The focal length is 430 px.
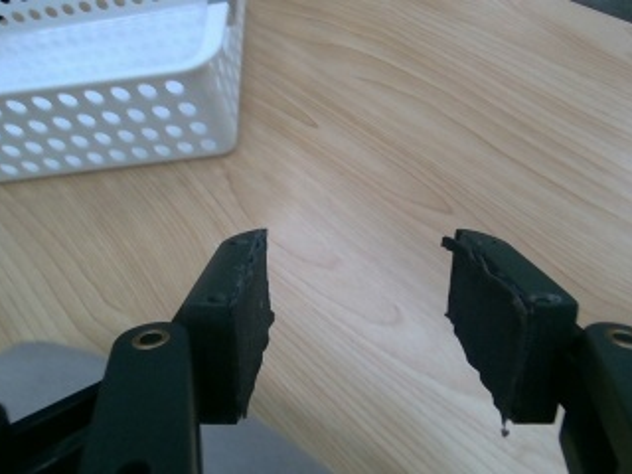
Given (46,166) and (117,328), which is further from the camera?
(46,166)

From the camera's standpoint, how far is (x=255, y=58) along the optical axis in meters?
0.304

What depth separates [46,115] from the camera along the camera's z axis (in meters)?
0.228

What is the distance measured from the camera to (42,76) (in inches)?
12.98

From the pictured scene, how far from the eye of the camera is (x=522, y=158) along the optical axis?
23.4 centimetres

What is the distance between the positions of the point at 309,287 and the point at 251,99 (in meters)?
0.141

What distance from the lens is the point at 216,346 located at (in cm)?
7.3

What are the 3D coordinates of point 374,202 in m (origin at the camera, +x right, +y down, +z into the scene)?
(0.032, -0.019, 0.234)

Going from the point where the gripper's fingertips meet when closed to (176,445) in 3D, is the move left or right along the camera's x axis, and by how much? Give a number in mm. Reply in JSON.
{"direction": "left", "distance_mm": 27}

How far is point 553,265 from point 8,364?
24.9 cm

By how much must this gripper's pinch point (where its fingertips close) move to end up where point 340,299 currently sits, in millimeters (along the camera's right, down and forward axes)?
(1, 24, 99)

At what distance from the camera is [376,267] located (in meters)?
0.216

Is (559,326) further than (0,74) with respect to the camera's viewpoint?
No

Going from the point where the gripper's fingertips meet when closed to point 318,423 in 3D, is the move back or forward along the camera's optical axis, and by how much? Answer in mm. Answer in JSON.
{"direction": "forward", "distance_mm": 74}

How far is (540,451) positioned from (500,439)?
15 mm

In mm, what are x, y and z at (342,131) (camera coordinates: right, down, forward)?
(16, -64, 261)

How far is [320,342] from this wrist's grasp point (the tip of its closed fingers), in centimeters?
10.1

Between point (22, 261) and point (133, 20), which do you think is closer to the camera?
point (22, 261)

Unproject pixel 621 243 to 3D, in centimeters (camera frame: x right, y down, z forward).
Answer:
(14.8, 0.3, 20.4)

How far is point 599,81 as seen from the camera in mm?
250

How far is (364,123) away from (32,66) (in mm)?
270

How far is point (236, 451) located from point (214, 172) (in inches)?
6.10

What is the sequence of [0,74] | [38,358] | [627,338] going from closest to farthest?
[627,338]
[38,358]
[0,74]

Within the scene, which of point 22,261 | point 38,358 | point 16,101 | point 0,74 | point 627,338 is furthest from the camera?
point 0,74

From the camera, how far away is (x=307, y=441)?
0.184 meters

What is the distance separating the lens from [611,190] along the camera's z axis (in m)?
0.217

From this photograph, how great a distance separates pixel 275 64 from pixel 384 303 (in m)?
0.187
